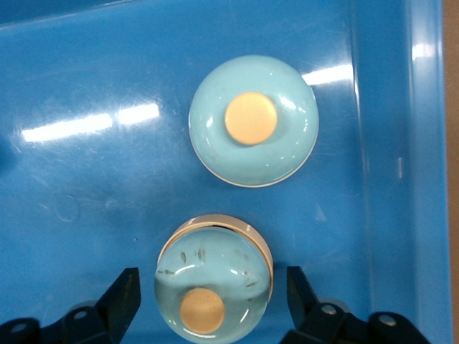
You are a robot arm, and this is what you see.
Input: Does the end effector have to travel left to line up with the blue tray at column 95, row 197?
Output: yes
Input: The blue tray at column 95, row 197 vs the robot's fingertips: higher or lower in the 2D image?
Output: higher
